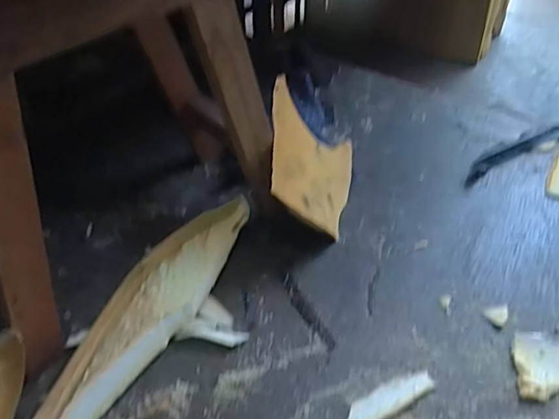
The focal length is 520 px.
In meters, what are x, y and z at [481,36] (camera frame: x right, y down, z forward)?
(0.542, -0.466, 1.382)

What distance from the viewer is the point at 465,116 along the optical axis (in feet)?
3.378

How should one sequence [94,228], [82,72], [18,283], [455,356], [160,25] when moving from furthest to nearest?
[82,72] → [94,228] → [160,25] → [455,356] → [18,283]

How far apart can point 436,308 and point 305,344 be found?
18.9 centimetres

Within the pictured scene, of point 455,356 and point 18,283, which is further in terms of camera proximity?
point 455,356

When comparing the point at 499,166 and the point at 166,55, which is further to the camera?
the point at 499,166

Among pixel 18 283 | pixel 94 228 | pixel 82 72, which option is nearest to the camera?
pixel 18 283

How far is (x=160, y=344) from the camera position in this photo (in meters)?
0.688

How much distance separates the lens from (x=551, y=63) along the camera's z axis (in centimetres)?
140.0

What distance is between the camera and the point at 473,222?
0.828m

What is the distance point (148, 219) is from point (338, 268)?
0.325 m

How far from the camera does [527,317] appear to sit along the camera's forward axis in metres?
0.693

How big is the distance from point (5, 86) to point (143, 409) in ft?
1.304

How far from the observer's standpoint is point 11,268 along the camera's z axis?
579mm

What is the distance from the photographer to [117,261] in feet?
2.690

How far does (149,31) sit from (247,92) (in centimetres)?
18.7

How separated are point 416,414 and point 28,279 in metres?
0.473

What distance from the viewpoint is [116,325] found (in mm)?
698

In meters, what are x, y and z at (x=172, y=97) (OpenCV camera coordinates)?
(-0.171, -0.180, 0.846)

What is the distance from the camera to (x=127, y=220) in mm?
870

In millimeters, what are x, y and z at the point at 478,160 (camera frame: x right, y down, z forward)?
(358, -89, 926)

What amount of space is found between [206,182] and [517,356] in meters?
0.576

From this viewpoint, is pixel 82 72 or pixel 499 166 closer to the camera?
pixel 499 166
